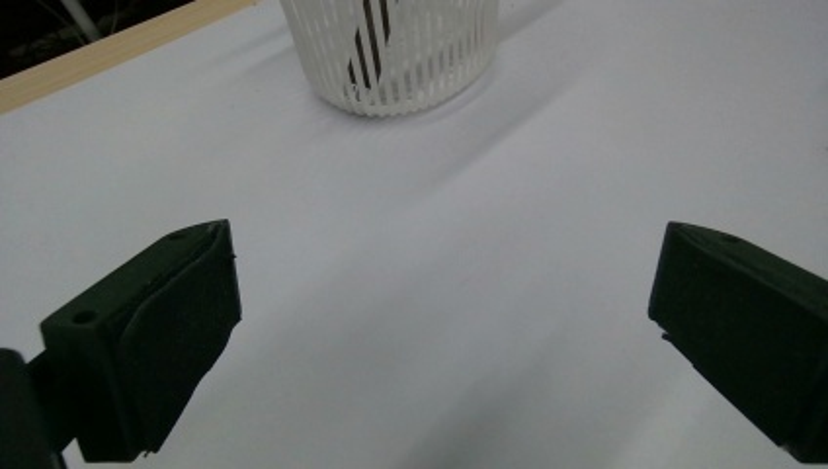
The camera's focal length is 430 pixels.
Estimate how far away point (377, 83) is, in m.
0.226
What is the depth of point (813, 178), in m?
0.206
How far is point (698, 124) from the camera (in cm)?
23.4
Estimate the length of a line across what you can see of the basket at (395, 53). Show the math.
Actual size ~ 11.4 cm
Opposite edges: (299, 58), (491, 58)
Apparent size = 491 - 299 = 192 px
